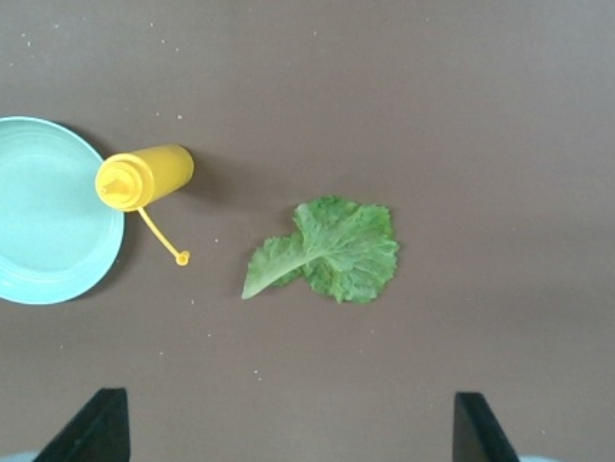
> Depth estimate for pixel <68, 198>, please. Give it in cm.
approximately 59.8 cm
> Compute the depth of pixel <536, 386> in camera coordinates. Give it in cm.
approximately 63.1 cm
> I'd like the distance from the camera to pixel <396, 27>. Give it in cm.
approximately 54.7 cm
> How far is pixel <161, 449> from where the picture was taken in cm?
approximately 67.1 cm
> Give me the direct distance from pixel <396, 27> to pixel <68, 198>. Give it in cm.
approximately 38.7 cm
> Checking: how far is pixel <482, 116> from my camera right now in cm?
approximately 56.4 cm
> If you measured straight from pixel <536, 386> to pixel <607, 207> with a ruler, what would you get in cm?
approximately 21.8 cm
